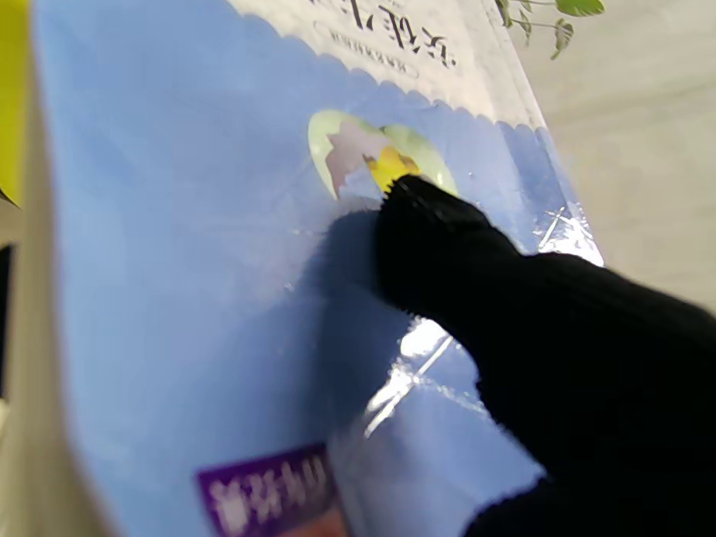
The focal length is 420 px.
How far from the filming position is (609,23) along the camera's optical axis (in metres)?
0.762

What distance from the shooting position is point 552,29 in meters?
0.811

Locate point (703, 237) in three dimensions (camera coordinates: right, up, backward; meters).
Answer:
(0.437, 0.039, -0.511)

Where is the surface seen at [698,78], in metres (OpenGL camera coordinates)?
(0.532, 0.296, -0.627)

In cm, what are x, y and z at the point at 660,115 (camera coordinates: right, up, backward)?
(46.5, 23.6, -62.3)

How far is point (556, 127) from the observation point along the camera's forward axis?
0.690 meters

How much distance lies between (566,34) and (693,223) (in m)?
0.474

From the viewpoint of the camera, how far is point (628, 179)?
59.2 centimetres

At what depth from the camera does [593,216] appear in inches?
23.03

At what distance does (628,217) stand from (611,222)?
0.86 inches

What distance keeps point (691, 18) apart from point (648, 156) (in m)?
0.326

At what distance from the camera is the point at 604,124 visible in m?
0.655

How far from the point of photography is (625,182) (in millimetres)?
591

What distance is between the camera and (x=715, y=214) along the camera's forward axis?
518 mm

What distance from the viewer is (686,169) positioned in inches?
22.11
